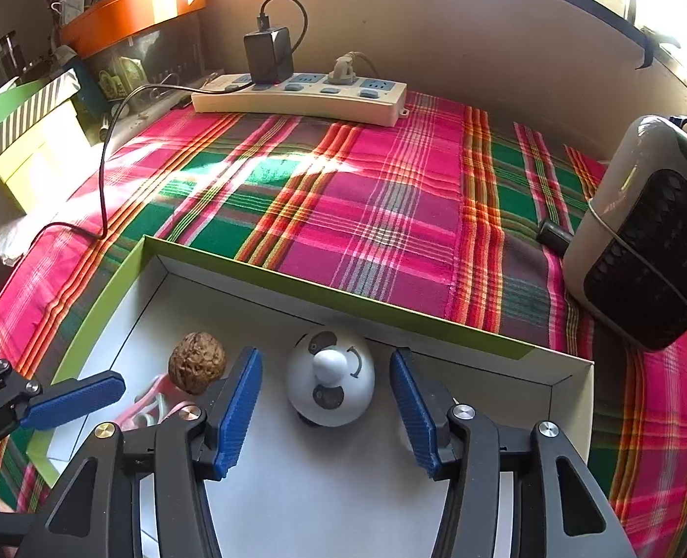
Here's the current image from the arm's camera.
Let me know the depth of the plaid cloth seen at (375, 194).
A. 206mm
B. 400mm
C. 106mm
D. 779mm
A.

which is nearer, the power strip seen at (298, 98) or the panda toy seen at (331, 378)
A. the power strip
B. the panda toy
B.

Could you tell me how far apart the panda toy seen at (331, 378) and the walnut seen at (196, 364) really are?
A. 58mm
B. 41mm
C. 82mm
A.

